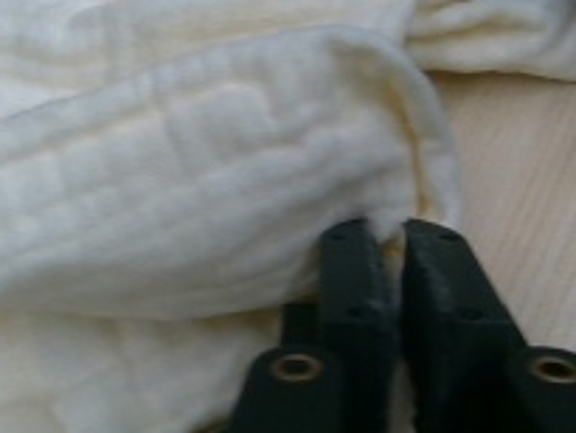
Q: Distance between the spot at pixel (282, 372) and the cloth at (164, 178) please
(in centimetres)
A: 3.2
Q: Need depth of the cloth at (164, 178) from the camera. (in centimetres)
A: 8.5
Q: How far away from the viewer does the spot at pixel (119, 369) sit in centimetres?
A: 9.7
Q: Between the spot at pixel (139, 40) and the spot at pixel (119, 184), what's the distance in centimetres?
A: 3.0
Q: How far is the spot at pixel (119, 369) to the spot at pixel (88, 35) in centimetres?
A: 5.6
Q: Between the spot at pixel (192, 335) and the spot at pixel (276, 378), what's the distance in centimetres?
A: 3.4
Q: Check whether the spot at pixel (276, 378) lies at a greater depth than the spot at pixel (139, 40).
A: nope
